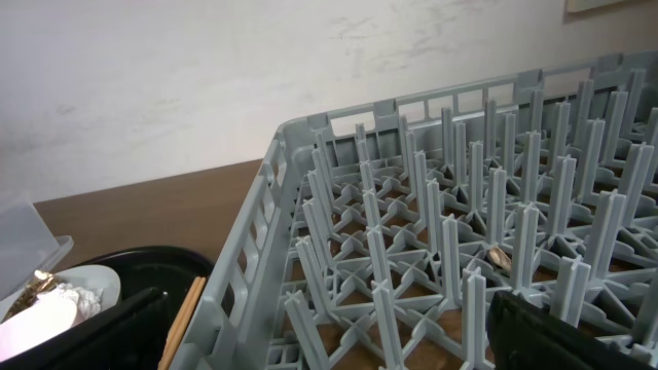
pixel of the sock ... sock not found
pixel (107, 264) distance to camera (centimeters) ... 42.4
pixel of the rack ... (266, 206)
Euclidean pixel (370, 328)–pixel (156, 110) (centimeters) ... 55.7
